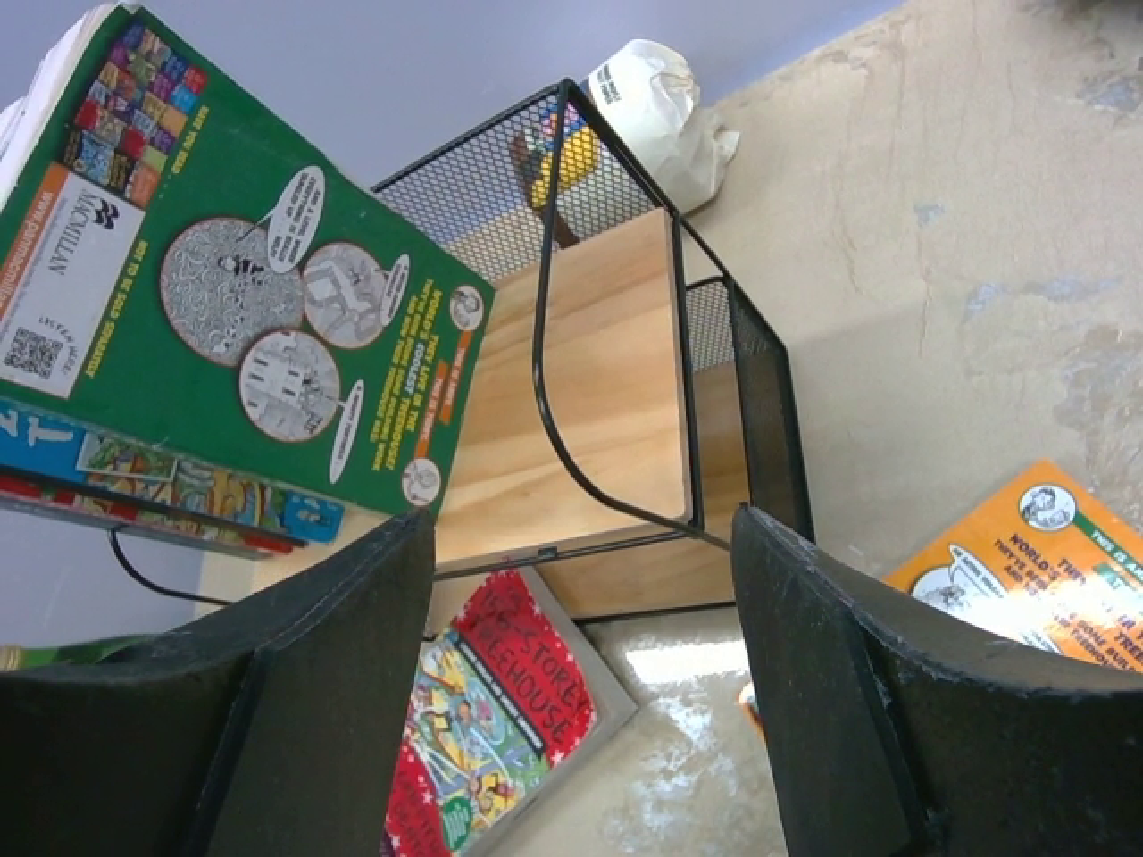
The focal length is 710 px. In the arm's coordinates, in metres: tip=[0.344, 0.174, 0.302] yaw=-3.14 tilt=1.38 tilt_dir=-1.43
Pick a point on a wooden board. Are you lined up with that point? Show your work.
Wooden board: pixel (513, 504)
Where the gripper would land, going straight down: (900, 677)
Gap right in the picture: about -0.115 m
Gap up in the picture: about 0.064 m
Picture right, in the arm's axes = (cos(yaw), sin(yaw)) = (cos(-3.14), sin(-3.14)) = (-1.000, -0.002)
Picture up, in the arm's axes = (-sin(yaw), cos(yaw)) = (0.002, -1.000)
Move = gap right * picture right + gap up * picture up = -0.115 * (-1.000, -0.002) + 0.064 * (0.002, -1.000) = (0.115, -0.064) m
Target = tip + move = (0.344, 0.174) + (0.115, -0.064) = (0.459, 0.110) m
Distance to move = sqrt(0.115^2 + (-0.064)^2) = 0.132 m
Lined up (within 0.02 m)? 0.132 >= 0.02, so no
